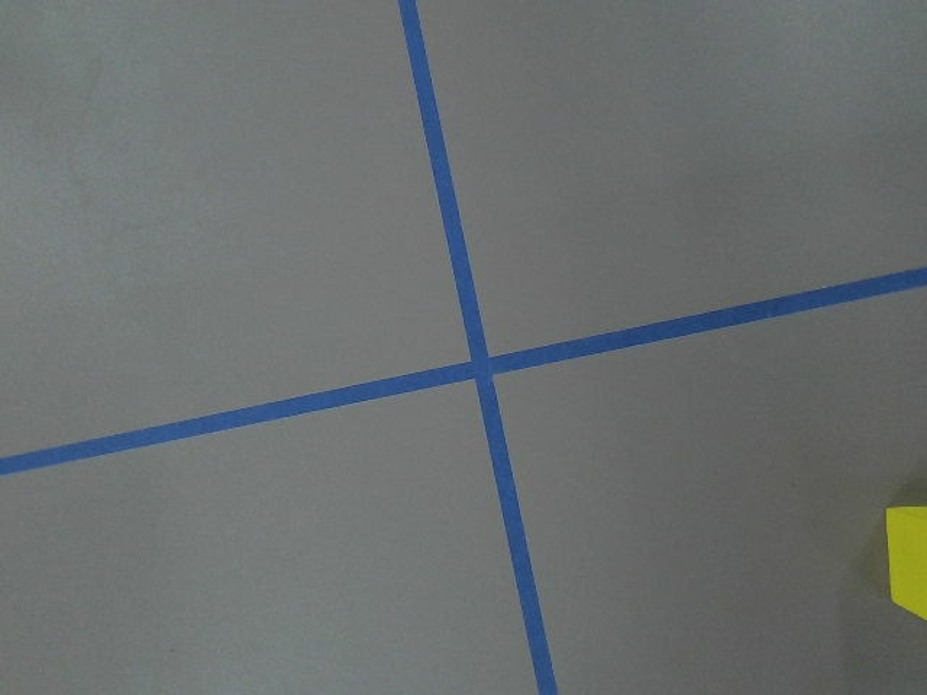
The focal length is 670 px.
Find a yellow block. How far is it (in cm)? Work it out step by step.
Location: (905, 521)
Edge pixels: (906, 507), (906, 608)
Apparent span = 608 − 507 = 101 px
Actual span ≈ 5.2 cm
Distance from the camera = focal length × actual span ÷ apparent span = 670 × 5.2 ÷ 101 = 34.5 cm
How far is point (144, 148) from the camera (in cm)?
40.3
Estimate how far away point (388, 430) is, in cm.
38.4
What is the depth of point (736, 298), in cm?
37.0
